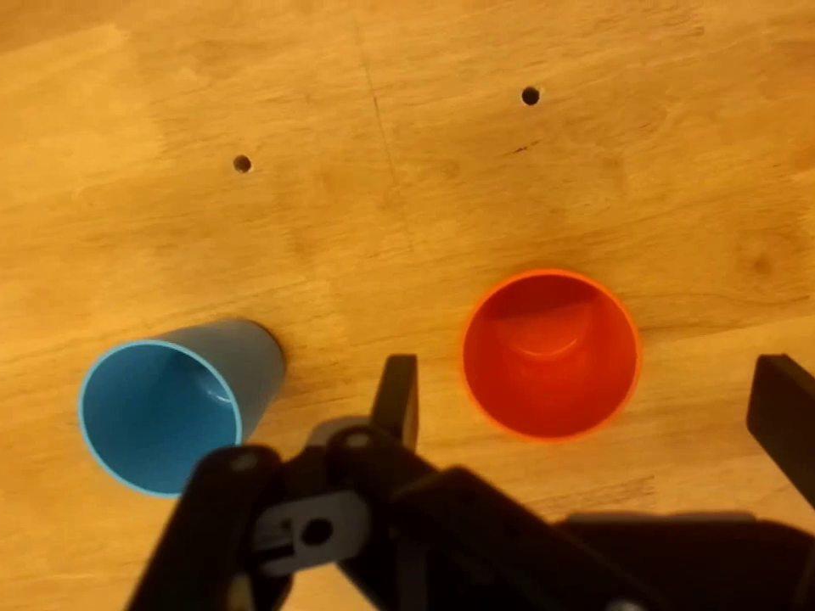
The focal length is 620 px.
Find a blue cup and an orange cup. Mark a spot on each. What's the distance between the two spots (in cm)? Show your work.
Blue cup: pixel (160, 415), depth ≈ 33.8 cm
Orange cup: pixel (550, 361), depth ≈ 34.9 cm
Difference across the image ≈ 21.5 cm
Depth difference = 34.9 - 33.8 = 1.1 cm
Total distance = √(difference across the image² + depth difference²) = √(21.5² + 1.1²) = 21.5 cm
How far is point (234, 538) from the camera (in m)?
0.087
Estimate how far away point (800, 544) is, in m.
0.090
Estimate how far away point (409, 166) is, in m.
0.335
